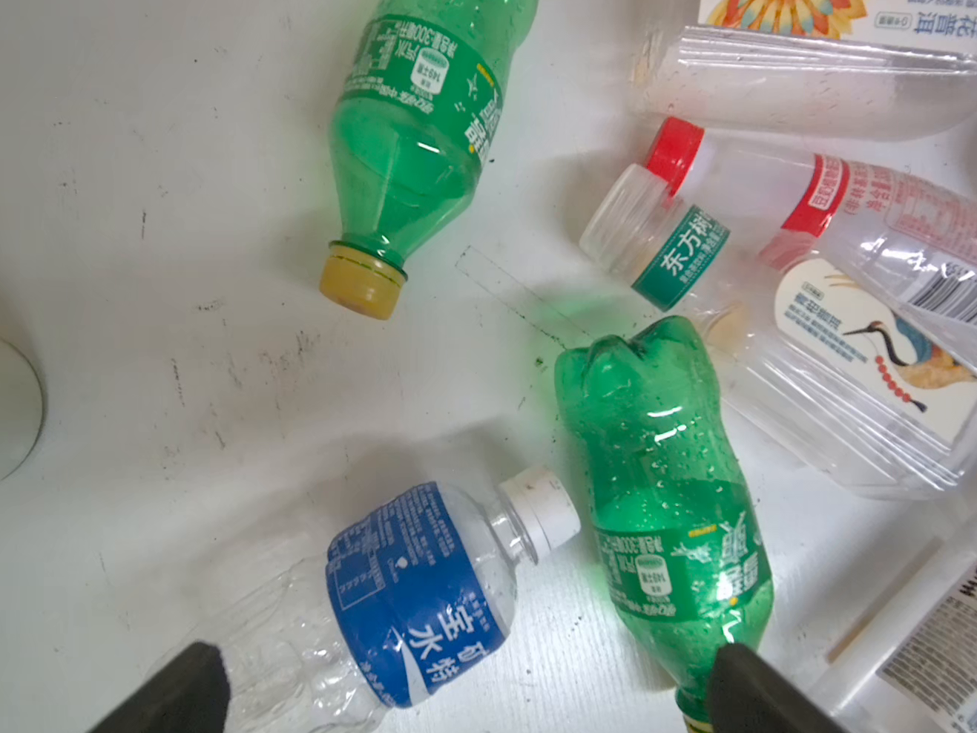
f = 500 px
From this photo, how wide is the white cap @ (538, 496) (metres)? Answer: 0.020 m
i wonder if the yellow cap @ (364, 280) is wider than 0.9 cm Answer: Yes
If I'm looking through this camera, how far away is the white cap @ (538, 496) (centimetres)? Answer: 18.7 cm
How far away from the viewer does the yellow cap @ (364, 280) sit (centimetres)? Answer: 18.4 cm
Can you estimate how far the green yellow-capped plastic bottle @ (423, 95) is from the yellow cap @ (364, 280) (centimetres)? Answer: 6.4 cm
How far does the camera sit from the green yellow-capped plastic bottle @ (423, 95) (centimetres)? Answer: 17.4 cm
